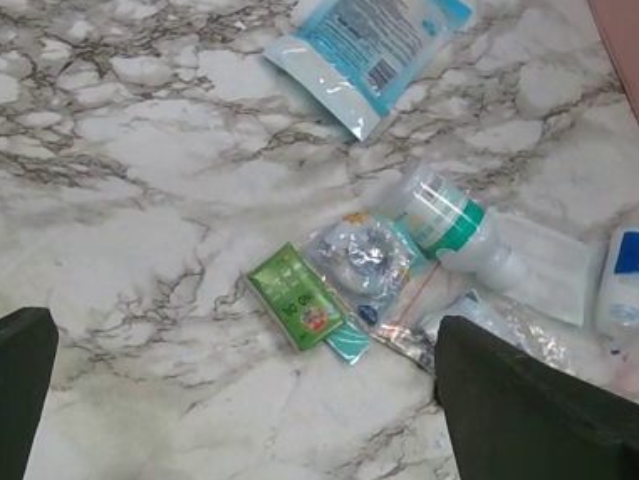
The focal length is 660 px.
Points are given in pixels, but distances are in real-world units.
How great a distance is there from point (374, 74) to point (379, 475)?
27.5cm

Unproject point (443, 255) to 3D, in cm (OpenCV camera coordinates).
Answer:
(8.1, 1.1, 44.1)

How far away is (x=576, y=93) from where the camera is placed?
57.0 cm

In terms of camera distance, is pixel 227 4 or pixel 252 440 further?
pixel 227 4

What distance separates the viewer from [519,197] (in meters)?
0.511

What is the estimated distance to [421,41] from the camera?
51.6 centimetres

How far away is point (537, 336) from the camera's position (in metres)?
0.472

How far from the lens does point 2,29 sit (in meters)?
0.406

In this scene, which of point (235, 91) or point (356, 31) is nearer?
point (235, 91)

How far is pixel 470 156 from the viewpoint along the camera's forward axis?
1.664 feet

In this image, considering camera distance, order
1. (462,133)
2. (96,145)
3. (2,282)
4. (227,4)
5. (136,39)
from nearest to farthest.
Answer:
(2,282) < (96,145) < (136,39) < (227,4) < (462,133)

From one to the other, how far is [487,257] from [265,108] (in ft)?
0.590

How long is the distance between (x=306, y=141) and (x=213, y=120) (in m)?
0.066

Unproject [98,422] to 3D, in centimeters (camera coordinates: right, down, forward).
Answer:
(-12.2, 10.0, 35.1)

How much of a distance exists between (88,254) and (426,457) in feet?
0.797

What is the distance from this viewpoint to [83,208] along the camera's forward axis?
387 mm

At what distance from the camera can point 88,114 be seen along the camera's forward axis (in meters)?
0.408
